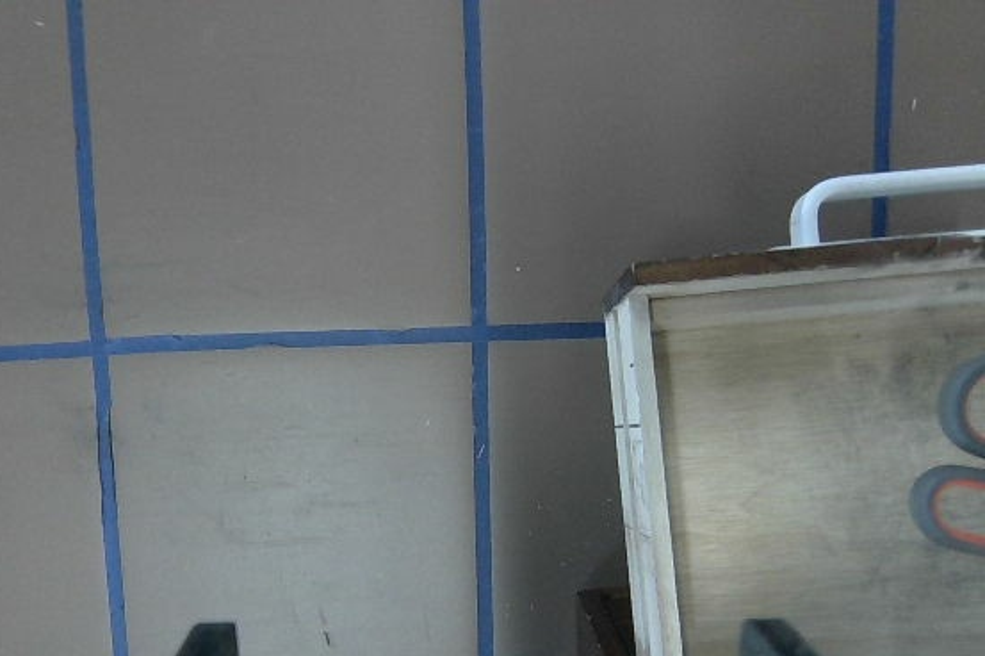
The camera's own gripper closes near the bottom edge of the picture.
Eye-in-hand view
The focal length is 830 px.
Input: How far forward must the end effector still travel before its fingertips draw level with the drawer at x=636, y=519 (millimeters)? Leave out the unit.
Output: 213
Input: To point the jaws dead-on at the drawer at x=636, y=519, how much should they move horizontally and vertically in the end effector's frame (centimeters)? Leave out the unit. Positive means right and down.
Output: (7.7, 4.8)
